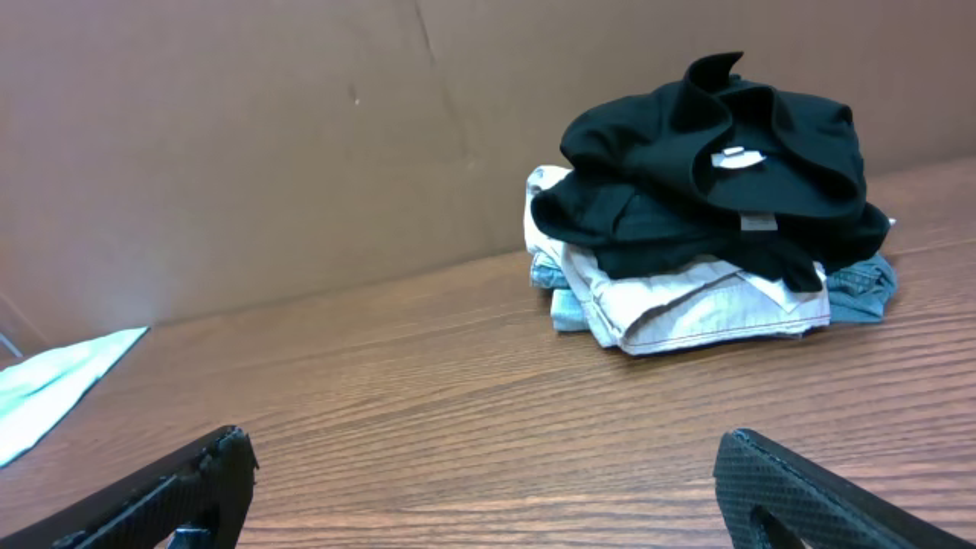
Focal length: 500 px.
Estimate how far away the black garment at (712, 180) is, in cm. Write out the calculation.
True span ~ 14.1 cm
Edges: (707, 253), (722, 55)
Span in pixels = sqrt((722 - 707)**2 + (253 - 55)**2) = 199 px
Distance = focal length * true span / span in pixels = 500 * 14.1 / 199 = 35.4 cm
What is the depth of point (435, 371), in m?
0.458
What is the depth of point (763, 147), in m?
0.333
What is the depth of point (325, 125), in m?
0.582
